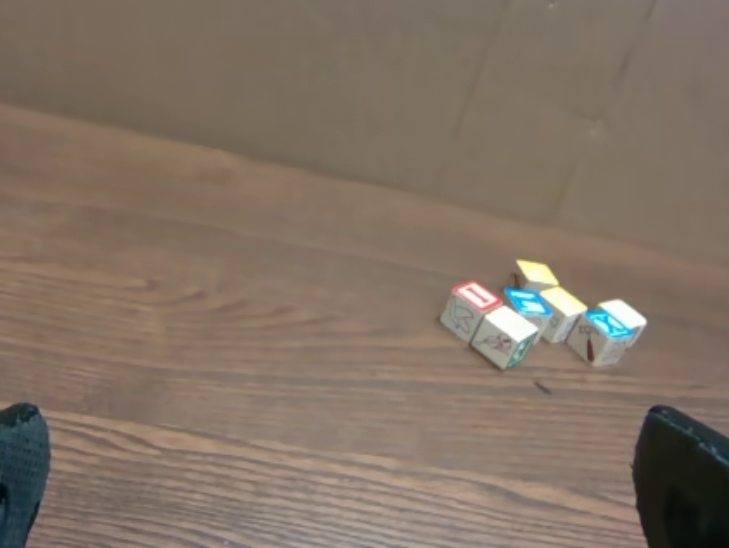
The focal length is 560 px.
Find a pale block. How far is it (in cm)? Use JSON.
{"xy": [598, 339], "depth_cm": 42.6}
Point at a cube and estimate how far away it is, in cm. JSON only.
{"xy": [567, 306], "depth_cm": 43.8}
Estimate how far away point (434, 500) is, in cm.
29.2
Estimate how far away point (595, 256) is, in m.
0.607
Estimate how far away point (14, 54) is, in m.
0.576
